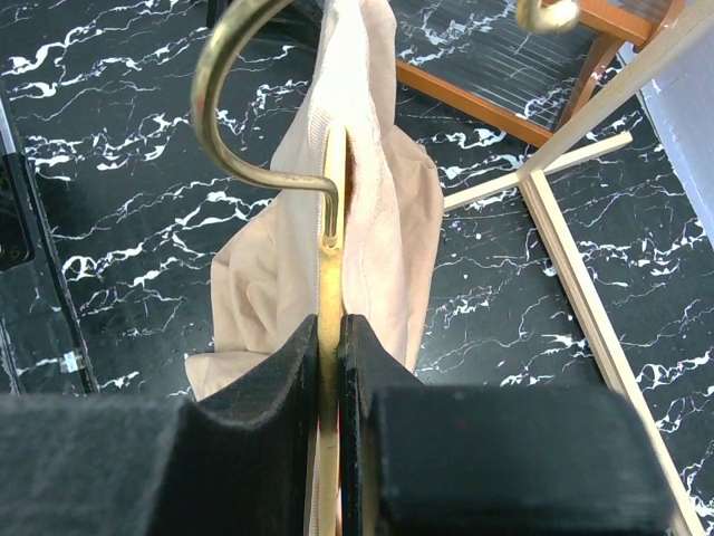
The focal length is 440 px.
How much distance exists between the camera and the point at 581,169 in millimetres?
515

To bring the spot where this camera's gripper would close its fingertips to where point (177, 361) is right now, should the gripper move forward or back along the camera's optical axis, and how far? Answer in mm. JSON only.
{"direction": "forward", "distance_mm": 317}

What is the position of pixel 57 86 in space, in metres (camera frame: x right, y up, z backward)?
(-0.351, 0.216, -0.507)

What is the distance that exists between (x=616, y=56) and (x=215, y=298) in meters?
0.562

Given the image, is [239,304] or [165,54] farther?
[165,54]

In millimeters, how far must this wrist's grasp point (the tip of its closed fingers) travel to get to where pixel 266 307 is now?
318

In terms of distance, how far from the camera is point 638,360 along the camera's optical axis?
485 millimetres

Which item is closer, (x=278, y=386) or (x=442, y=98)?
(x=278, y=386)

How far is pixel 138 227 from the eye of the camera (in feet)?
1.594

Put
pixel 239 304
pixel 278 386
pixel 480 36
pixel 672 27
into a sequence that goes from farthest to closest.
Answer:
pixel 480 36, pixel 239 304, pixel 672 27, pixel 278 386

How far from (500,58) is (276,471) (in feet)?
1.906

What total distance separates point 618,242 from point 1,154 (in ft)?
2.338

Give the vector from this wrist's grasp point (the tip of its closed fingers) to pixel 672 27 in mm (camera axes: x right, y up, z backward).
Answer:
(193, 160, -106)

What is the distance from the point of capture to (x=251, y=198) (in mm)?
495

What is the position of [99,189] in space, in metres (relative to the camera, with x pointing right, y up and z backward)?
(-0.291, 0.093, -0.491)

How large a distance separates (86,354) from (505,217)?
48.7 centimetres

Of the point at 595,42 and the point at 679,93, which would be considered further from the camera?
the point at 595,42

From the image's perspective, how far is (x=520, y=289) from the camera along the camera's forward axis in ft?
1.613

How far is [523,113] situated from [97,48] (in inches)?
20.20

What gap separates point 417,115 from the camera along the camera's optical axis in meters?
0.517

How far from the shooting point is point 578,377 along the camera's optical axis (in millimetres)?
479

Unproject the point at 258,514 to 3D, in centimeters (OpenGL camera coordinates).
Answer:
(-1.4, -3.4, -6.1)

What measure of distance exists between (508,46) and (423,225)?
10.18 inches

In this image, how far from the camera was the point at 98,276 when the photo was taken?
0.477 metres

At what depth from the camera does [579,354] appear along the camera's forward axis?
0.483 meters

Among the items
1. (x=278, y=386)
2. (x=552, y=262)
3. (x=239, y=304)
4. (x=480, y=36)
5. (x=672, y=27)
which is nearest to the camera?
(x=278, y=386)

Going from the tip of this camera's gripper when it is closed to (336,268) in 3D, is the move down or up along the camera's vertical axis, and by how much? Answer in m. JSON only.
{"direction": "up", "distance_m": 0.018}
